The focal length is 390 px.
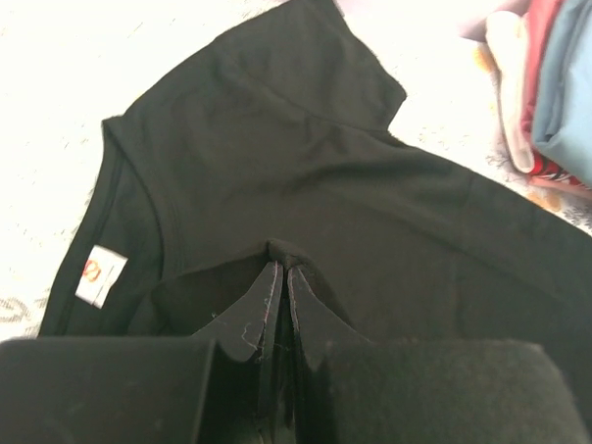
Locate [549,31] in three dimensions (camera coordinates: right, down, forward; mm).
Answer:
(296, -222, 453)

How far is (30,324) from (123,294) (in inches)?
2.03

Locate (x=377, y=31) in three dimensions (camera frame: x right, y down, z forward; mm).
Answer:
(90, -209, 424)

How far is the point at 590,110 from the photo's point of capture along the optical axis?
1.302 ft

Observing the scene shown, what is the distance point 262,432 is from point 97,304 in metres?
0.196

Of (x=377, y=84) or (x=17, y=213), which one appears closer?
(x=17, y=213)

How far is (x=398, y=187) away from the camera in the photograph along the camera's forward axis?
1.216 ft

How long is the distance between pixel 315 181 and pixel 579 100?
0.294 m

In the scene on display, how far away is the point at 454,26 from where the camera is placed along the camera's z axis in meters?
0.494

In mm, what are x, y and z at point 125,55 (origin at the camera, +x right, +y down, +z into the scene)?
(-128, -125, 285)

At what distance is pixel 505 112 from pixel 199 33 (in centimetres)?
37.0

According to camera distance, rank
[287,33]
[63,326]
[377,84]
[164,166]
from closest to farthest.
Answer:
[63,326] < [164,166] < [287,33] < [377,84]

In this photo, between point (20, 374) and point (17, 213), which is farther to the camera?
point (17, 213)

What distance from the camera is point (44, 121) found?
247mm

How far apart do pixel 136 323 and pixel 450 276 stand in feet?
0.918

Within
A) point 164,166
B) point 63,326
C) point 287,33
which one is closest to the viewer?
point 63,326

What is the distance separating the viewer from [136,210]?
0.256 metres

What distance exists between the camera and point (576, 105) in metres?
0.392

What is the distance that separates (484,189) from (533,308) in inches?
5.34

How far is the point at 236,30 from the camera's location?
1.107 ft

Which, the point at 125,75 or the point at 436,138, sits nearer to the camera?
the point at 125,75

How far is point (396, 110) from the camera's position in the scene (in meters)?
0.400

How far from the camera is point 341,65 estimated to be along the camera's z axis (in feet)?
1.257
